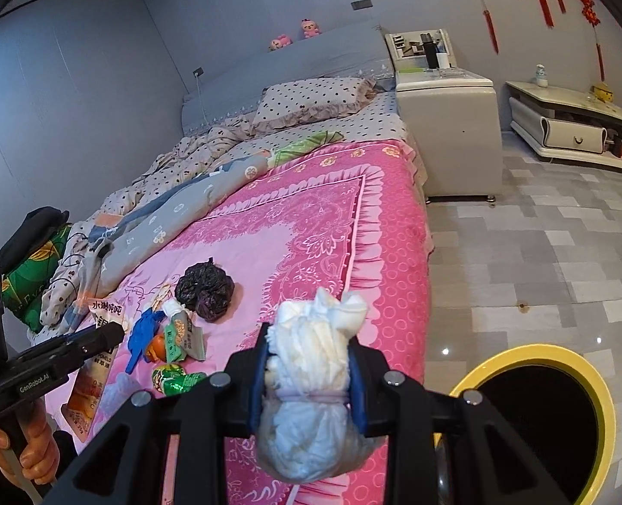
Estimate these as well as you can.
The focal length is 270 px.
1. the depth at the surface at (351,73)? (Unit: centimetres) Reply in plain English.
In this image, the depth of the surface at (351,73) is roughly 152.5 centimeters.
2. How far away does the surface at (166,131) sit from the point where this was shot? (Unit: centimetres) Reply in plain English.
In this image, the depth of the surface at (166,131) is roughly 210.4 centimeters.
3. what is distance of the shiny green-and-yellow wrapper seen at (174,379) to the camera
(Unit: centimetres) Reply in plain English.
From the viewpoint of this photo, the shiny green-and-yellow wrapper seen at (174,379) is 26.0 centimeters away.
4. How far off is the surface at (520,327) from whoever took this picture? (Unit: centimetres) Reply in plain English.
The estimated depth of the surface at (520,327) from the camera is 62.8 centimeters.
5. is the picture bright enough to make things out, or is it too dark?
it's bright enough, with the bed and most of the room easy to make out.
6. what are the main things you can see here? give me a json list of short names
["bed", "pink bedspread", "polka dot pillow", "bedside cabinet", "bundled white plastic bag", "crumpled black bag", "shiny green wrapper", "yellow-rimmed bin", "low tv stand", "black gripper", "hand"]
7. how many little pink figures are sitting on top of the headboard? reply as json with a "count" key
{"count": 2}
